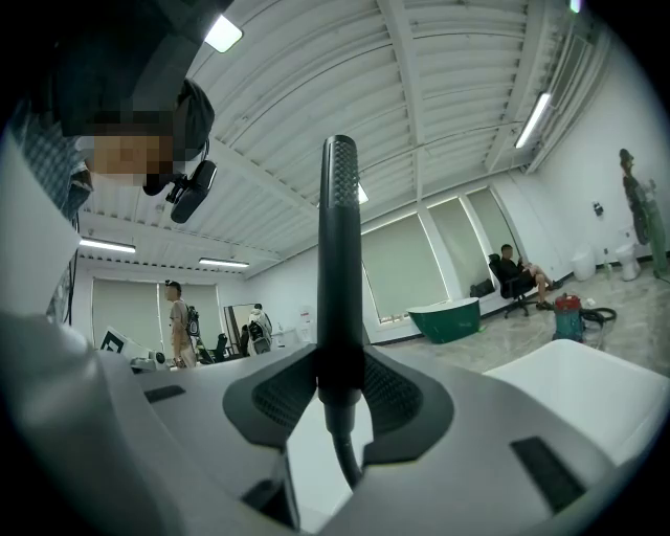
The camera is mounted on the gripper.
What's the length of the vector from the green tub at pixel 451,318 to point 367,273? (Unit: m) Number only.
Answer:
2.044
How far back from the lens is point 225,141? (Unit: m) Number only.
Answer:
1.246
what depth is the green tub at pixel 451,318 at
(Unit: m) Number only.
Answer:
2.199
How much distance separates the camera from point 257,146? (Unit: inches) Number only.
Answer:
57.3
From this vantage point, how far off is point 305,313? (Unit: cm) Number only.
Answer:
404.6
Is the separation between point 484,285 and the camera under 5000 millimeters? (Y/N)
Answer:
Y
